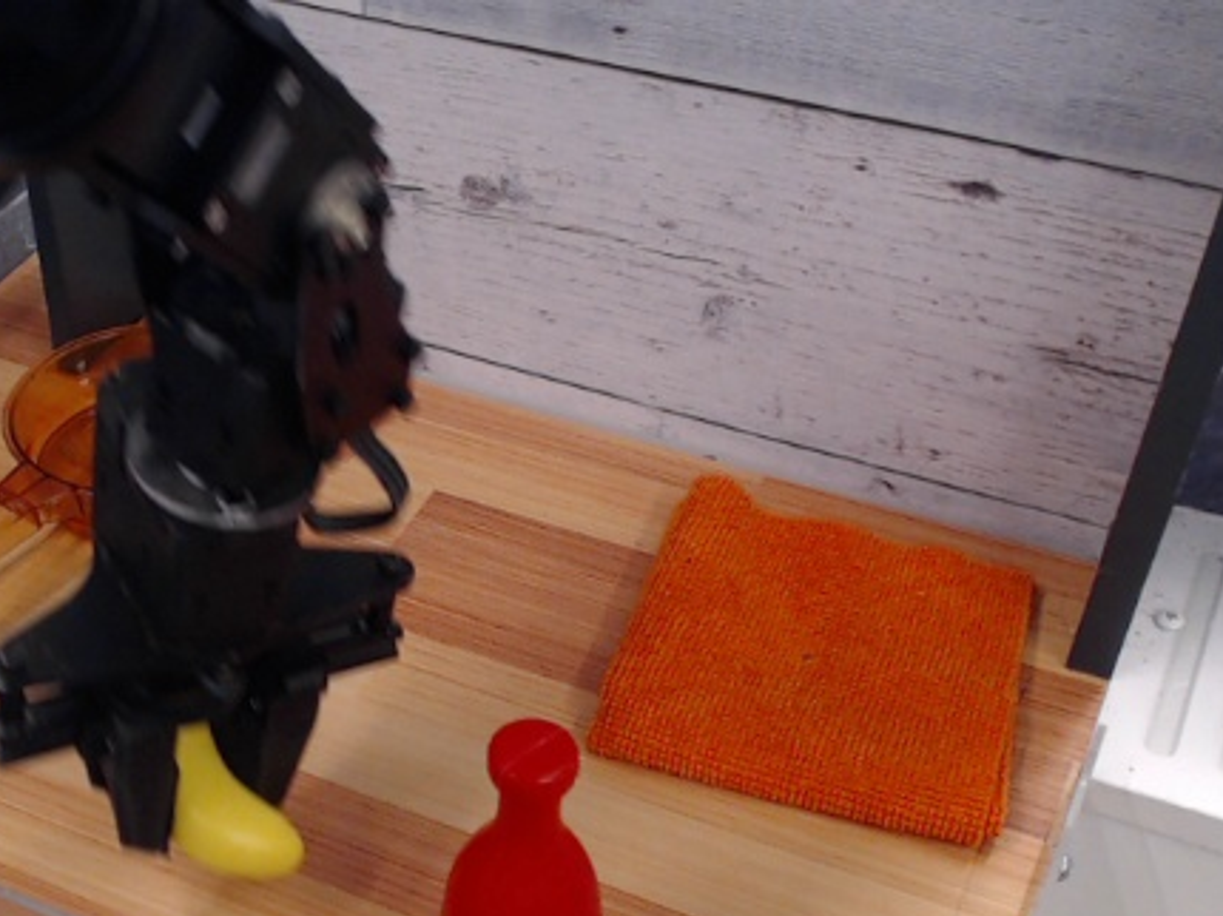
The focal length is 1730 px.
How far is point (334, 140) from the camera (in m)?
0.288
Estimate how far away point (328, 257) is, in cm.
29.8
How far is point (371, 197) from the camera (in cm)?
30.4
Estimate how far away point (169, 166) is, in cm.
26.4
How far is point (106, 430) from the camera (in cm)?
37.1
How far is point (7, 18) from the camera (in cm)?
20.8
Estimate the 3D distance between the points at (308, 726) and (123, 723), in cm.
5.0
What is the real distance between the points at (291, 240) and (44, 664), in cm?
11.6
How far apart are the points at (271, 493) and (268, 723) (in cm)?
7.8
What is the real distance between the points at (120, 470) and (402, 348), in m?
0.069
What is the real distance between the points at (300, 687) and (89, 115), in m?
0.184
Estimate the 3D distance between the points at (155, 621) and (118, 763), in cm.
3.4
